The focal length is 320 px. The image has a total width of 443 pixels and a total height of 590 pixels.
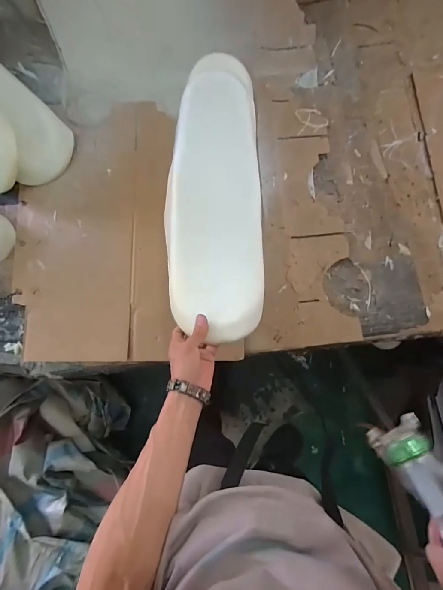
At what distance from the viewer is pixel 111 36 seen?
74.7 centimetres

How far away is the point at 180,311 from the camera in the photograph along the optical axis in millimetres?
554

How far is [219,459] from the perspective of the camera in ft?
3.194

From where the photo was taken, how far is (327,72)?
813 millimetres

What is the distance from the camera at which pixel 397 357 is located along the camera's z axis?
1222 mm

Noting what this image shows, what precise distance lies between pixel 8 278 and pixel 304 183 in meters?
0.709

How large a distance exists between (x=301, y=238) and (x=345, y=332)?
0.220 meters

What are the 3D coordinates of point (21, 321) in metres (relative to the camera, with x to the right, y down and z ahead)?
(-0.448, 0.060, 0.726)

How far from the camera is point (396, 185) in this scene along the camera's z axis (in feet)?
2.499

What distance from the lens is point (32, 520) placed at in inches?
43.24

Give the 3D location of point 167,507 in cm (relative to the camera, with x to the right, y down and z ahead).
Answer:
(-6.6, 26.0, 39.7)

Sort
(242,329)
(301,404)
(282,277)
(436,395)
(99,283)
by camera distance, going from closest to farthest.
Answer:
(242,329), (282,277), (99,283), (436,395), (301,404)

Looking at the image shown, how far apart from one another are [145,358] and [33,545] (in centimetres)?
97.4

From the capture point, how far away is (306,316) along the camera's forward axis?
68.1 cm

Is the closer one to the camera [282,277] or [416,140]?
[282,277]

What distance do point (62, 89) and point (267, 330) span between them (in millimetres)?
774

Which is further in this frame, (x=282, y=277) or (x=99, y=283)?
(x=99, y=283)

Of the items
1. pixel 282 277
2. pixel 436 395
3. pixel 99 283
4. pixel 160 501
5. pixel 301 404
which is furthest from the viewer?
pixel 301 404

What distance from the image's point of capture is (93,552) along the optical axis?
350 millimetres

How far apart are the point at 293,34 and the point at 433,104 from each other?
0.388 m

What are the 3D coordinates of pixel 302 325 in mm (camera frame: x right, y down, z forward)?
(169, 63, 679)

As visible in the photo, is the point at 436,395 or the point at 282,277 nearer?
the point at 282,277

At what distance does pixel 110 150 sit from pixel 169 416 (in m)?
0.621
